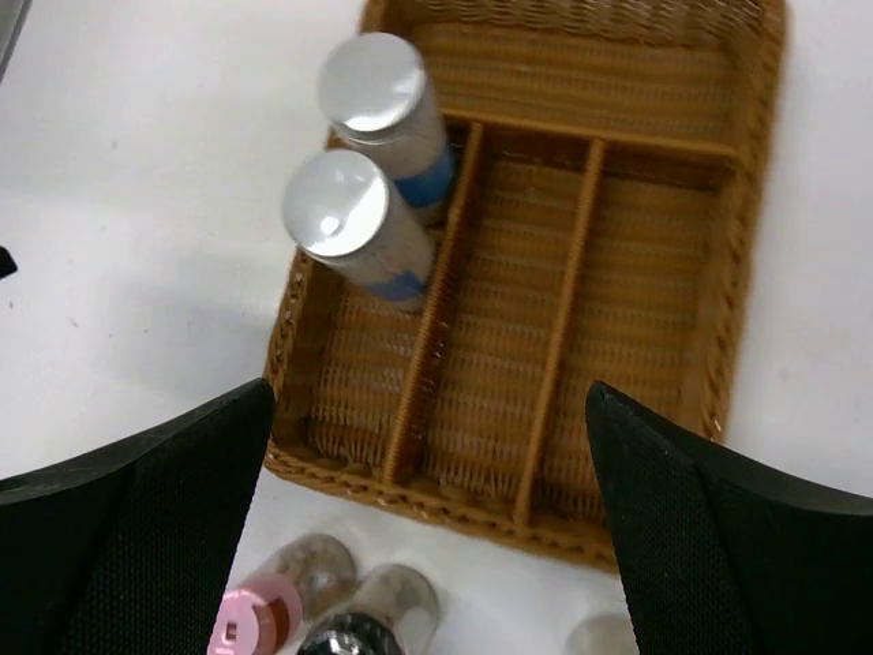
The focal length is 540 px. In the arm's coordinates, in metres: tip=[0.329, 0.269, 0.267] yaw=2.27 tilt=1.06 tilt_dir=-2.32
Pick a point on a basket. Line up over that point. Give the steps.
Basket: at (570, 74)
Going straight down, the gripper lands at: (514, 410)
Error right in the image ≈ 0.049 m
Error up in the image ≈ 0.257 m
Image right, in the arm's axes = (cos(yaw), sin(yaw)) = (cos(2.27), sin(2.27)) = (-0.644, 0.765)
Image up, in the arm's axes = (-sin(yaw), cos(yaw)) = (-0.765, -0.644)
Move = error right * image right + error up * image up = 0.049 * (-0.644, 0.765) + 0.257 * (-0.765, -0.644) = (-0.228, -0.128) m
New position = tip + move = (0.329, 0.269) + (-0.228, -0.128) = (0.101, 0.141) m
Length of the move = sqrt((-0.228)^2 + (-0.128)^2) = 0.261 m
Already lined up (within 0.02 m)? 0.261 >= 0.02, so no
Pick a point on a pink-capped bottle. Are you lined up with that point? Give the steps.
Pink-capped bottle: at (310, 573)
Going straight down, the gripper lands at: (514, 410)
Error right in the image ≈ -0.138 m
Error up in the image ≈ -0.111 m
Image right, in the arm's axes = (cos(yaw), sin(yaw)) = (cos(2.27), sin(2.27)) = (-0.644, 0.765)
Image up, in the arm's axes = (-sin(yaw), cos(yaw)) = (-0.765, -0.644)
Move = error right * image right + error up * image up = -0.138 * (-0.644, 0.765) + (-0.111) * (-0.765, -0.644) = (0.174, -0.034) m
New position = tip + move = (0.329, 0.269) + (0.174, -0.034) = (0.503, 0.235) m
Length of the move = sqrt(0.174^2 + (-0.034)^2) = 0.177 m
Lined up (within 0.02 m)? 0.177 >= 0.02, so no
